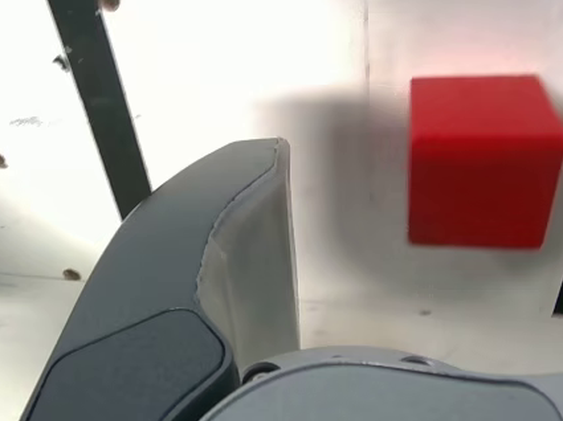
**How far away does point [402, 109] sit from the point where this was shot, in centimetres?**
17.8

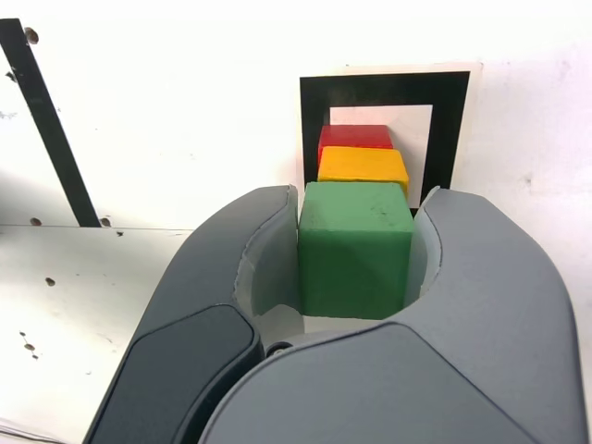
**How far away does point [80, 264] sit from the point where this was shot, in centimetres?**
32.0

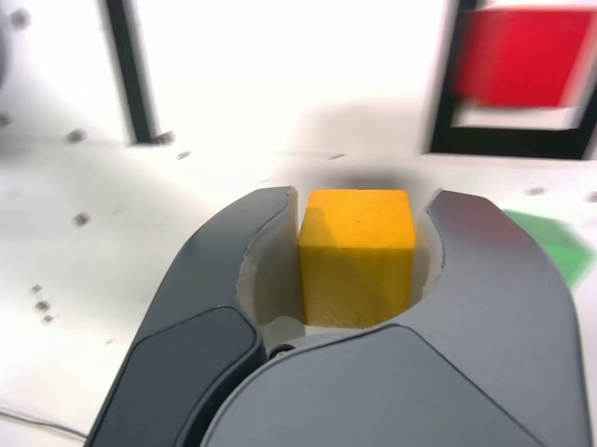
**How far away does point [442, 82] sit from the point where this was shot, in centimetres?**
20.2

